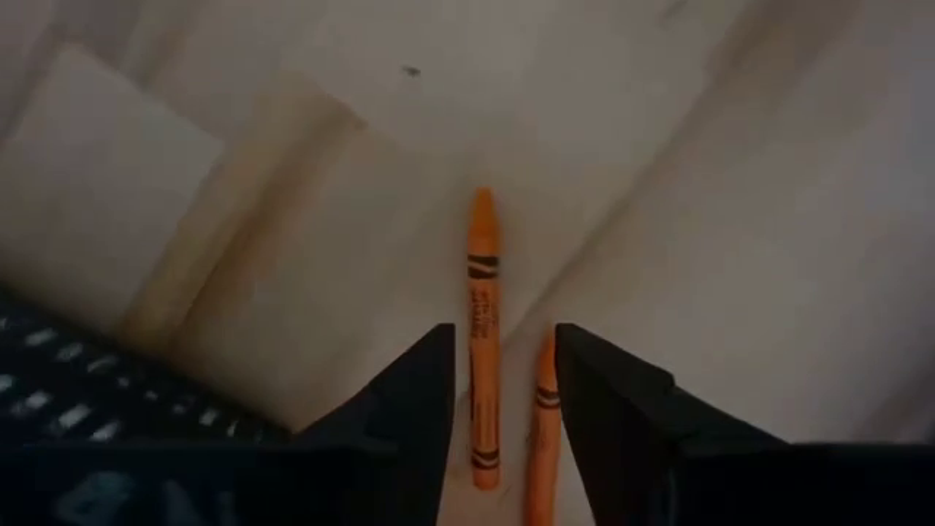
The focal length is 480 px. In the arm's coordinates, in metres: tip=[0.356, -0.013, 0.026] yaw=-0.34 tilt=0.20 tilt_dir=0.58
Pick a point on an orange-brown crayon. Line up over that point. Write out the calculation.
Orange-brown crayon: pixel (485, 228)
Spot straight below the gripper: (497, 320)
Offset right in the picture: about -0.003 m
Offset up in the picture: about 0.027 m
Picture right, in the arm's axes = (cos(yaw), sin(yaw)) = (cos(-0.34), sin(-0.34)) = (0.943, -0.333)
Picture up, in the arm's axes = (-sin(yaw), cos(yaw)) = (0.333, 0.943)
Move = offset right * picture right + offset up * picture up = -0.003 * (0.943, -0.333) + 0.027 * (0.333, 0.943) = (0.006, 0.026) m
New position = tip + move = (0.356, -0.013) + (0.006, 0.026) = (0.362, 0.013) m
Length of the move = sqrt(0.006^2 + 0.026^2) = 0.027 m
Lined up already (within 0.02 m)? 0.027 >= 0.02, so no
